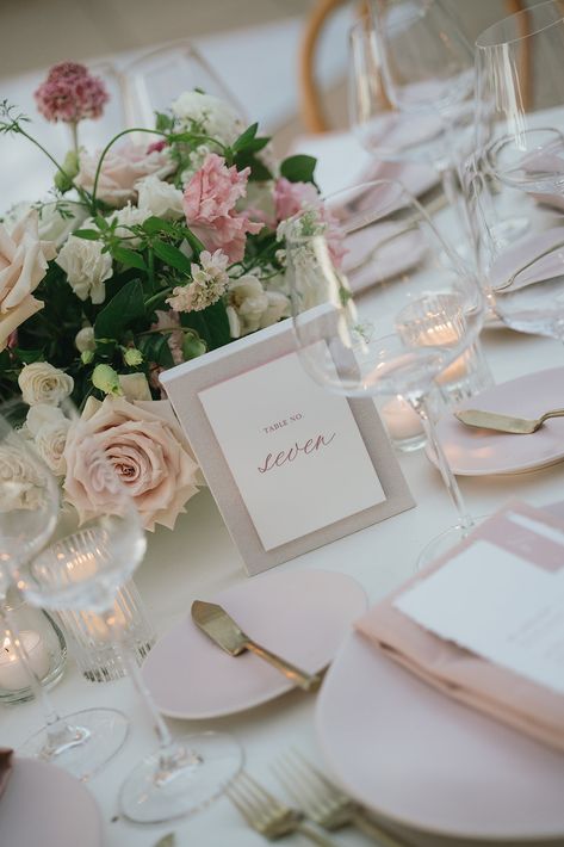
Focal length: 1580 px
Q: What's the minimum gripper opening that fits around the glass votive holder at column 99, row 640?
A: 0.050 metres
Q: Am I right that the stemmed wine glass at column 382, row 305 is wider than 0.15 metres?
A: No
Q: Would a 0.072 metres slot accommodate the table number card at column 283, row 447 widthwise?
A: No
Q: How long is the wine glass at column 93, row 591 at its longest point?
A: 0.208 metres
